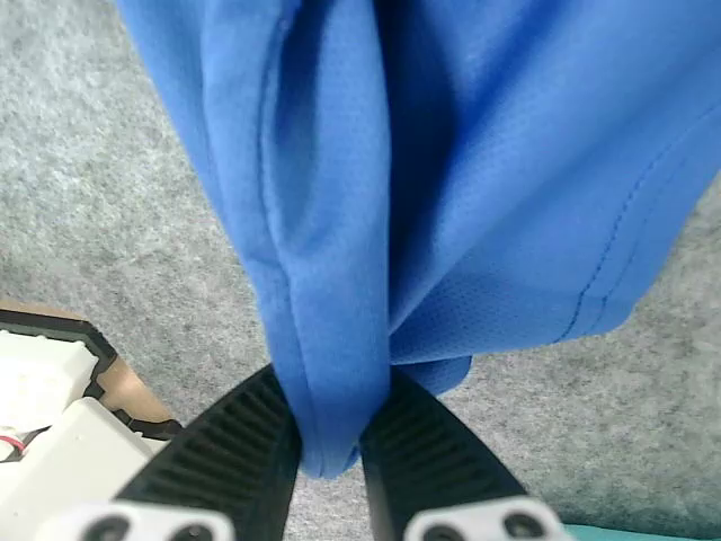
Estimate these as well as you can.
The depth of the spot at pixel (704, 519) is 7 inches.
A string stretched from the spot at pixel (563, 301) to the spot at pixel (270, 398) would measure 3 inches.
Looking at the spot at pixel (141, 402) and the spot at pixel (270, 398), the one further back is the spot at pixel (141, 402).
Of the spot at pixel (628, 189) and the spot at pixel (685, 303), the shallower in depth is the spot at pixel (628, 189).
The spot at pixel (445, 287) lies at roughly 5 inches from the camera.
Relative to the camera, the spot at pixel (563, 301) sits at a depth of 5 inches.
